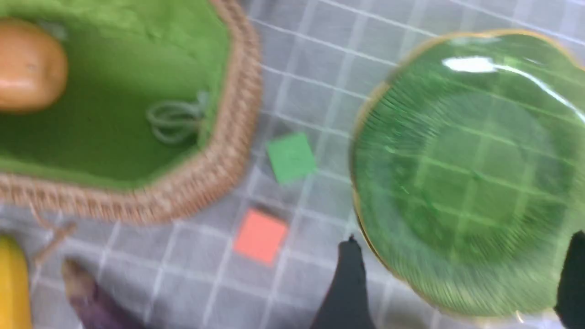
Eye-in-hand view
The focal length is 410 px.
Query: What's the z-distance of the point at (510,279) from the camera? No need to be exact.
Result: Somewhere near 0.36 m.
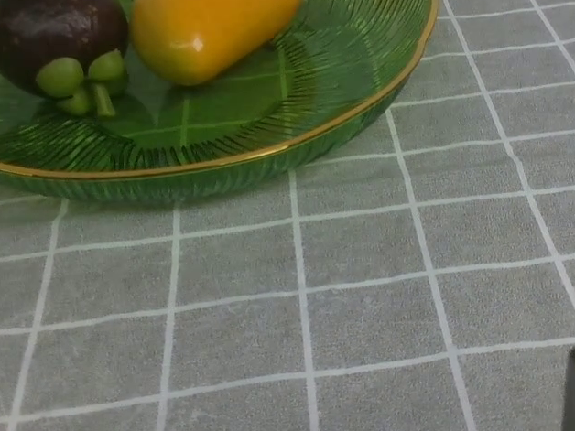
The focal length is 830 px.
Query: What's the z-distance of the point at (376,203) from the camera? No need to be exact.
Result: Somewhere near 0.34 m.
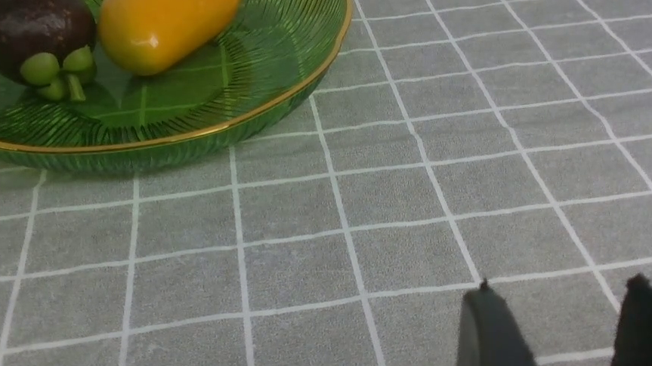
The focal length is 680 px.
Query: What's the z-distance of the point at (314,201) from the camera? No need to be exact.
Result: Somewhere near 0.32 m.
